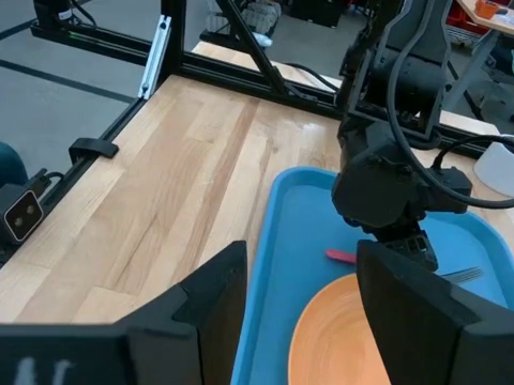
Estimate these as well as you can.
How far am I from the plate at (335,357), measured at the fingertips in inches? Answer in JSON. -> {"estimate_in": 10.8}
